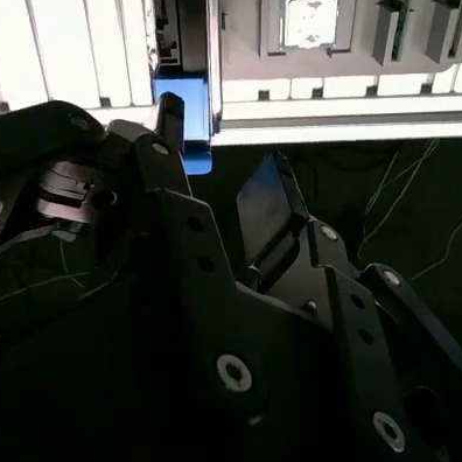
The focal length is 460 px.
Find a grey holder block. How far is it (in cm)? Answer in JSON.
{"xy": [389, 14], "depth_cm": 28.5}
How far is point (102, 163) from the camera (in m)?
0.107
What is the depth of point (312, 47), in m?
0.305
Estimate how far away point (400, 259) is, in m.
1.537
